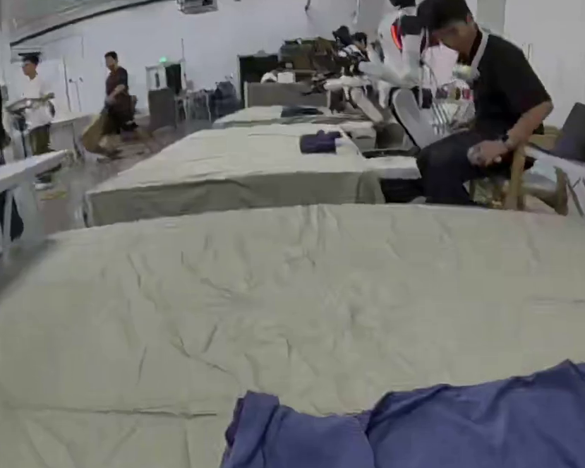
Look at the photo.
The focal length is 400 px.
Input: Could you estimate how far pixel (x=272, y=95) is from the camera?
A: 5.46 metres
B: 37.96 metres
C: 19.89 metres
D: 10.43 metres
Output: A: 5.46 metres
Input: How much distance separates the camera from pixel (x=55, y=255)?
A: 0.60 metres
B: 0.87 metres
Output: B: 0.87 metres
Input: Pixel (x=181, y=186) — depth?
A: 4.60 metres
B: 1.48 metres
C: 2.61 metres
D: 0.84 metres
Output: B: 1.48 metres
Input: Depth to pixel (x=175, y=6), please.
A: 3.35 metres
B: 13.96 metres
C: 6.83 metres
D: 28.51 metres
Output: C: 6.83 metres
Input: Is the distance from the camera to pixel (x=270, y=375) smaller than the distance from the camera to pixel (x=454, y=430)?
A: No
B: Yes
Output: A: No
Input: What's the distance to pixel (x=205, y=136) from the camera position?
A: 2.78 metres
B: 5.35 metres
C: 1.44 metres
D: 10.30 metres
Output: A: 2.78 metres
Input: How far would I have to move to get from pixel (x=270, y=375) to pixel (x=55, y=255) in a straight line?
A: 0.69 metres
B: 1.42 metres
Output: A: 0.69 metres
